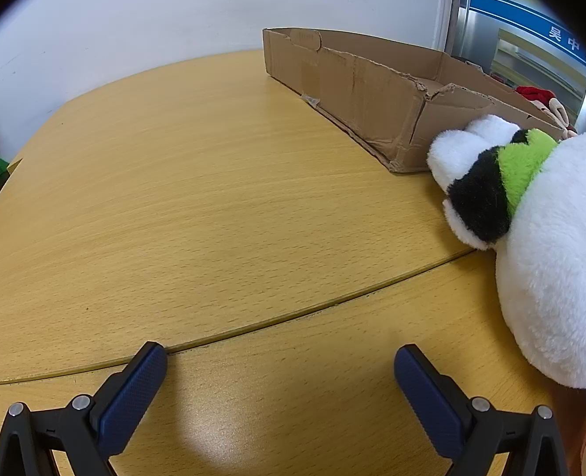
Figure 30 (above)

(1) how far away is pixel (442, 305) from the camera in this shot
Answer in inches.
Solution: 5.4
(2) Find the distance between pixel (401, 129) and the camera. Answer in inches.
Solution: 7.4
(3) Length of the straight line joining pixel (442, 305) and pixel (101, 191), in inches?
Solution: 10.8
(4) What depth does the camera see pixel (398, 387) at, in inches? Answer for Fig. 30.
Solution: 4.3
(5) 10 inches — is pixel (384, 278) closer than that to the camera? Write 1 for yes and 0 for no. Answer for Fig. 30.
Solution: 1
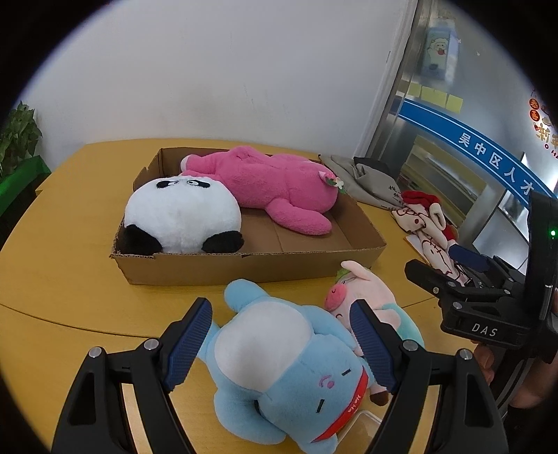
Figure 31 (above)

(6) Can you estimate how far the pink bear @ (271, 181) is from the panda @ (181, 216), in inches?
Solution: 9.0
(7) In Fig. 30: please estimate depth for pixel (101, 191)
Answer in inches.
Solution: 7.6
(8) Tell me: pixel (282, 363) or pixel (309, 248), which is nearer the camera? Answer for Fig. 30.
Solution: pixel (282, 363)
